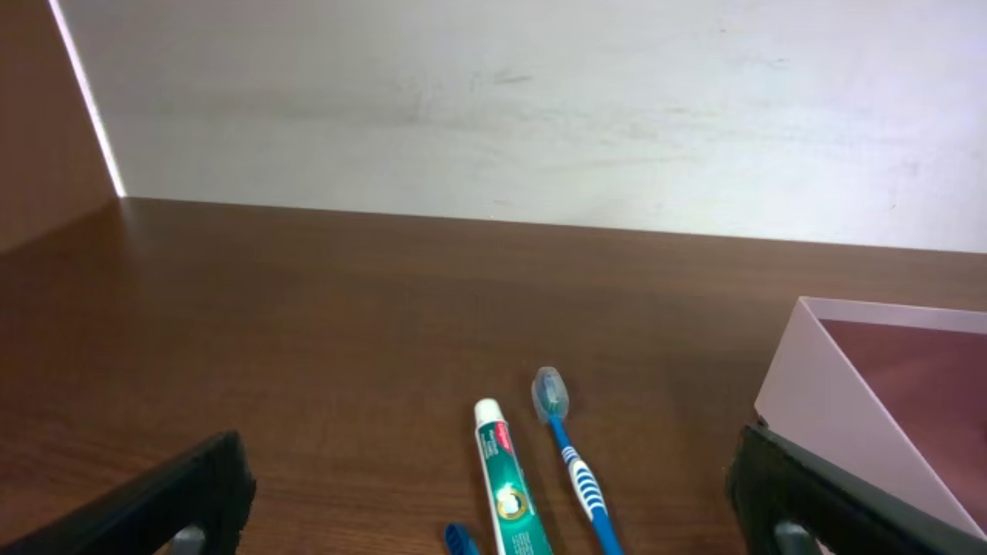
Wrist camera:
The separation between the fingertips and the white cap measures 8.7 inches.
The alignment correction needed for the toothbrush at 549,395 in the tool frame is 1.4 inches right and 5.6 inches down.
